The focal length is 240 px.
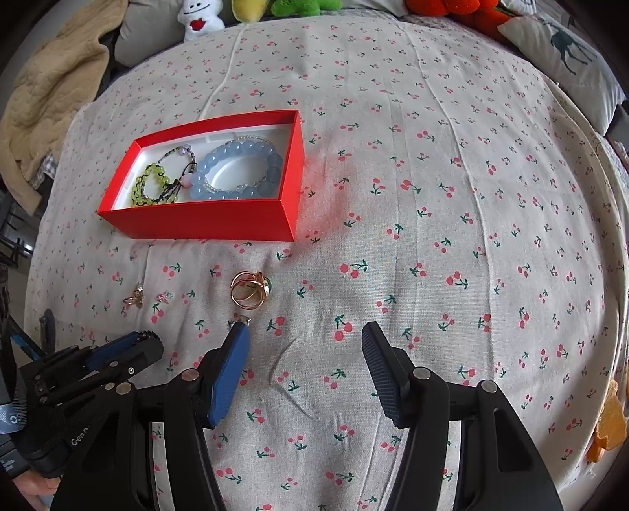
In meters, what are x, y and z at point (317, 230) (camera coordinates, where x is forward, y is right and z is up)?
(0.185, 0.007, 0.027)

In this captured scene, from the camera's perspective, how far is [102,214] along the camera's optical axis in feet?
0.517

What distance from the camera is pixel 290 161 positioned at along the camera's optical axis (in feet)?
0.500

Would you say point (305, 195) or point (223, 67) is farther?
point (223, 67)

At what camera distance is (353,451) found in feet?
0.390

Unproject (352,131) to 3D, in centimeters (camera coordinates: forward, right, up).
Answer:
(21.4, 4.5, 13.5)

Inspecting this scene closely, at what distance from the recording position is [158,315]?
0.586ft

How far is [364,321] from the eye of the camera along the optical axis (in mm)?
159

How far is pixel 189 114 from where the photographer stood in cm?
25.7

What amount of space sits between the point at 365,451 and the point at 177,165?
273 millimetres

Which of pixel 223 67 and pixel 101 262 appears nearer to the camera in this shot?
pixel 101 262

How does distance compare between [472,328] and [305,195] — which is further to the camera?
[305,195]

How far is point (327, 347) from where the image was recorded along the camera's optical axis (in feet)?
0.505

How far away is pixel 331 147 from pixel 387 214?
0.089 metres

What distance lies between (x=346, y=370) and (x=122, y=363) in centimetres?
15.0

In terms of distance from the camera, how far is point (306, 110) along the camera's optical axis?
0.227m

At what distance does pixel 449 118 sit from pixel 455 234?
157 mm
